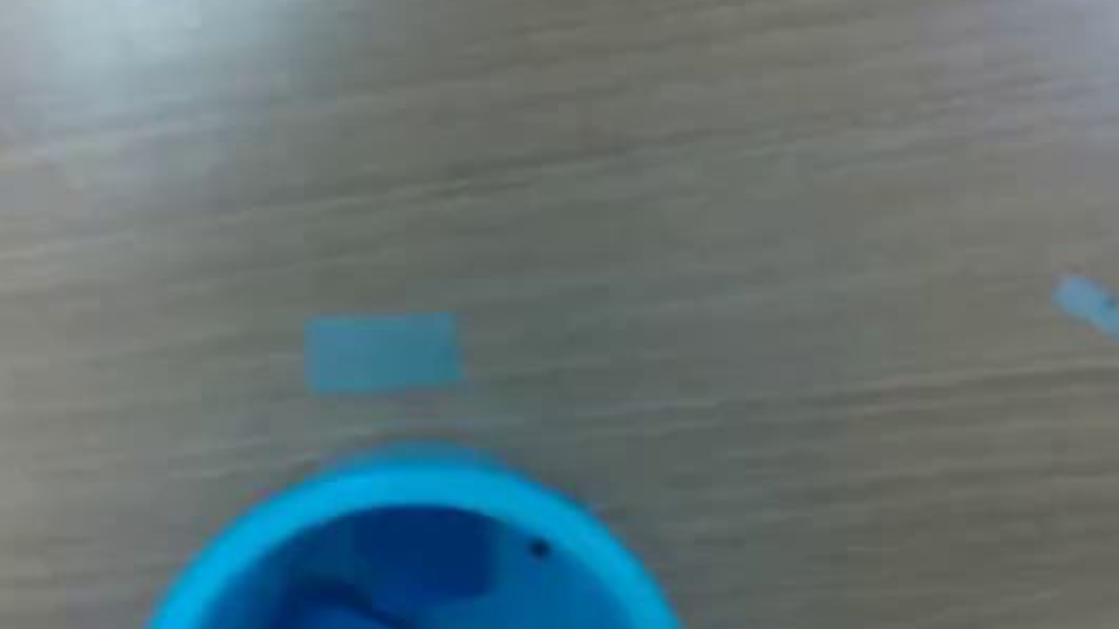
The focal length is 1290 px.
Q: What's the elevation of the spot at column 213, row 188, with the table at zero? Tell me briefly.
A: Relative to the table, the height of the spot at column 213, row 188 is 0mm.
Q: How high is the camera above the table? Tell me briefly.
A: The lens's height over the table is 286mm.
